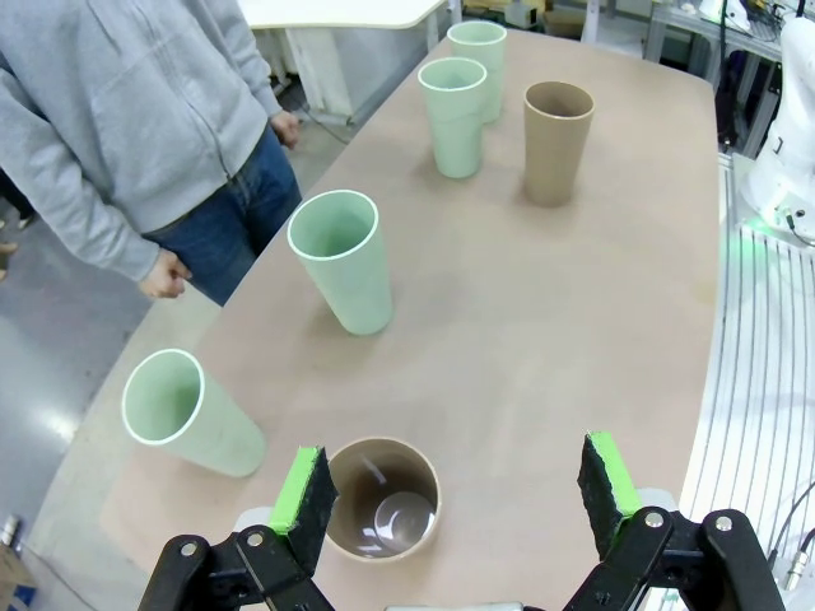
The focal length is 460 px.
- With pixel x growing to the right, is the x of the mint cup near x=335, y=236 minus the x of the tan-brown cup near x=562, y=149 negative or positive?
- Negative
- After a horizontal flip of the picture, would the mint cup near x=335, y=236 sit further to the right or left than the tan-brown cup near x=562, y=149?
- Right
